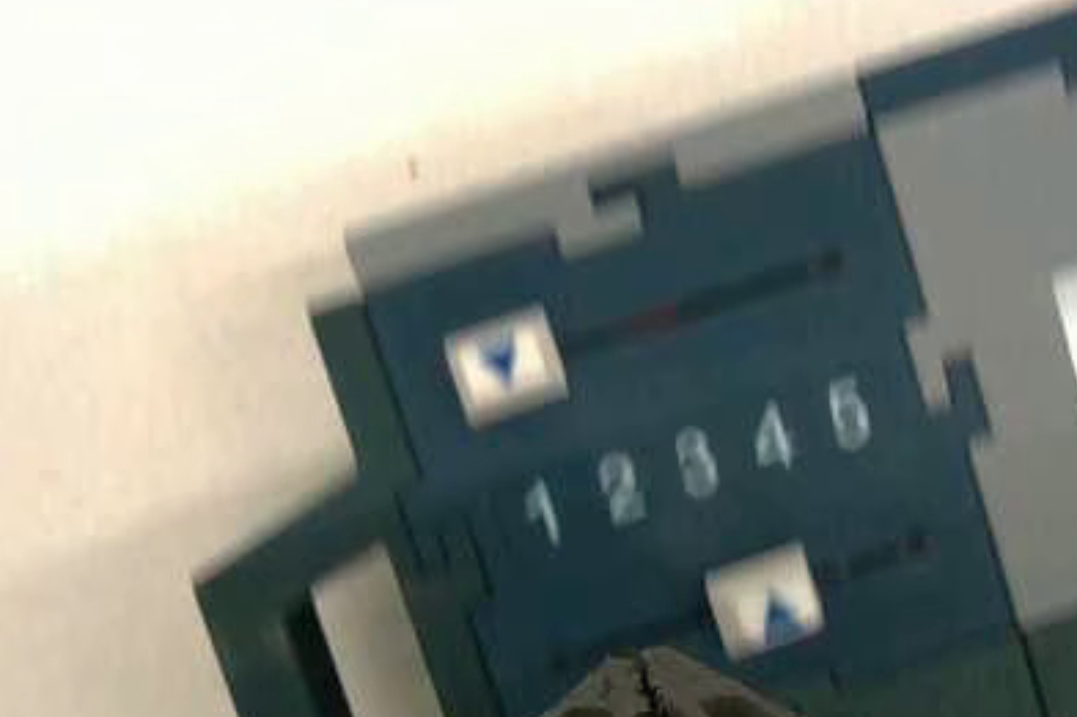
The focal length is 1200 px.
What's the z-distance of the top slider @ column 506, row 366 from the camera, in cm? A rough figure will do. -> 22 cm.
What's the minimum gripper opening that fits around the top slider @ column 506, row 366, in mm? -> Probably around 20 mm.
